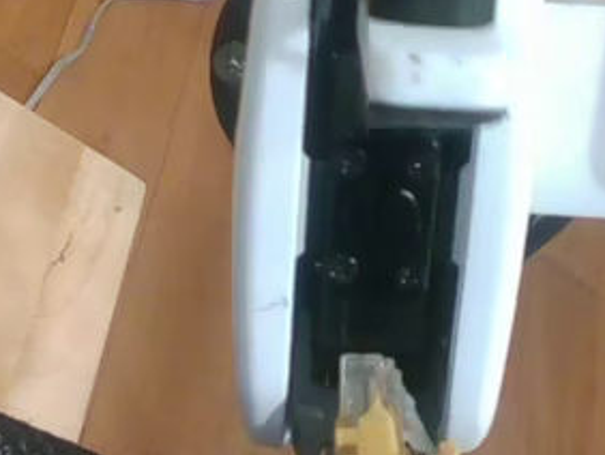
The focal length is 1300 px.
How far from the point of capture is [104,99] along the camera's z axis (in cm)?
177.5

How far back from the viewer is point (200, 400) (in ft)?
5.755

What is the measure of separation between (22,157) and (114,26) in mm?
1138

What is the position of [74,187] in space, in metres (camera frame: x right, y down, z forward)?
(-0.126, -0.022, 0.733)

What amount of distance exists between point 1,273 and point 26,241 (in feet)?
0.083

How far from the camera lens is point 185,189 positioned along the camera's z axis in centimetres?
183.1

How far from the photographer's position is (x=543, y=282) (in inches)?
91.57

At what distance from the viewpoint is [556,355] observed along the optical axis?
2289 millimetres

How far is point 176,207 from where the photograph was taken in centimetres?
181.3

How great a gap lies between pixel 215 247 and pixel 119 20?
342mm

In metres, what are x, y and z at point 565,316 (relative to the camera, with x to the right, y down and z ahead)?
(0.475, 0.161, 2.339)

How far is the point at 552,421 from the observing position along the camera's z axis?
222.5 cm

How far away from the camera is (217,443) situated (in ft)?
5.763

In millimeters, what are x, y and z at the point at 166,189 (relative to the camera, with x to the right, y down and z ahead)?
(-187, -52, 1809)

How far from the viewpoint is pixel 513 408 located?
2.160 metres
